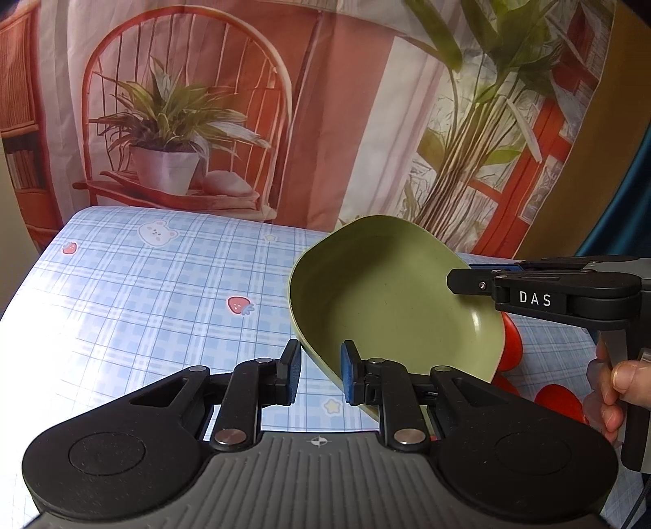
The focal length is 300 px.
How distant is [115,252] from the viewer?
347mm

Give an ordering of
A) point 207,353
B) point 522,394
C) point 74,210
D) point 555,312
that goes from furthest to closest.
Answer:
point 74,210 > point 522,394 > point 207,353 > point 555,312

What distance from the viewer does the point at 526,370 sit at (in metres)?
0.344

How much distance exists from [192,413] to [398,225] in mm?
205

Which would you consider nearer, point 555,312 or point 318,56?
point 555,312

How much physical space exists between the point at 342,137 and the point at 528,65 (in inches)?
14.12

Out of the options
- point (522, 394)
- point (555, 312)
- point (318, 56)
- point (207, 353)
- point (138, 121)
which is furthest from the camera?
point (138, 121)

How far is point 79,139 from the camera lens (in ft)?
1.403

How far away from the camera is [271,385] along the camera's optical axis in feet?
0.317

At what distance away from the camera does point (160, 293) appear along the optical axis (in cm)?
32.2

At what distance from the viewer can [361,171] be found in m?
0.502

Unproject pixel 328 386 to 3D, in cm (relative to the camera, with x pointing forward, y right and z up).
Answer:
(28.9, 0.9, -11.2)

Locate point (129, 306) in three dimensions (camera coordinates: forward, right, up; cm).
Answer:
(29.8, -21.7, -3.7)

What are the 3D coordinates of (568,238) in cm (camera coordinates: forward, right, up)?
(57.5, 63.0, 8.9)

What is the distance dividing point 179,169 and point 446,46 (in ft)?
1.610

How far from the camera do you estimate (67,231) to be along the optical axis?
352 mm

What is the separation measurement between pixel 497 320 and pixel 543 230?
20.74 inches

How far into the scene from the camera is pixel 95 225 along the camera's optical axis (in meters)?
0.376

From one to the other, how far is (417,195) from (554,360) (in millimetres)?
378

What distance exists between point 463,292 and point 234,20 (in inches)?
17.95

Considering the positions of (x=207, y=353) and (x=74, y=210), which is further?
(x=74, y=210)

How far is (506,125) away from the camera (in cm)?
40.5

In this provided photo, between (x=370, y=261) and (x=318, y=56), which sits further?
(x=318, y=56)
